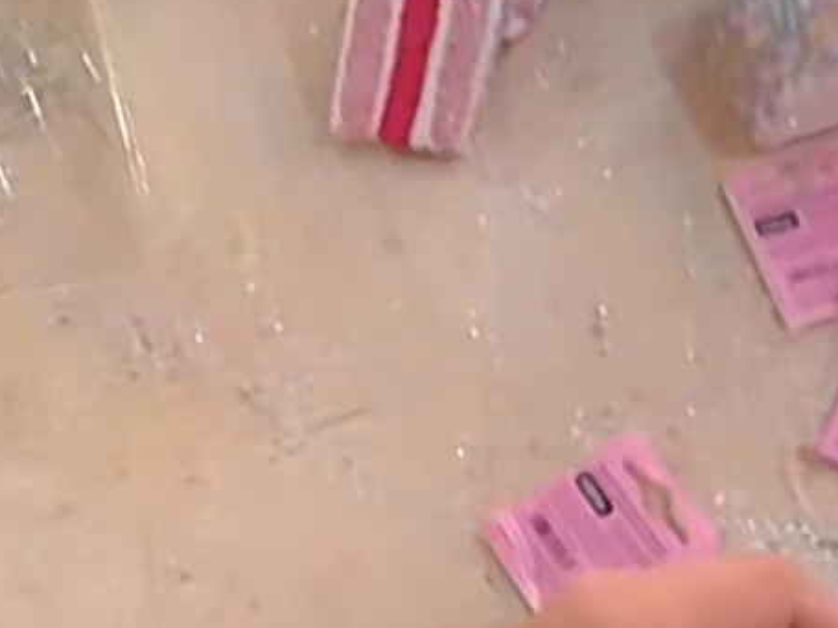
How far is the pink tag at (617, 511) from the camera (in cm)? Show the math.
Endpoints: (515, 587), (679, 484)
Actual span ≈ 5.9 cm
Span in pixels = √((679 − 515)² + (587 − 484)²) = 194 px
Focal length ≈ 1250 px
Distance from the camera = focal length × actual span ÷ span in pixels = 1250 × 5.9 ÷ 194 = 38.0 cm
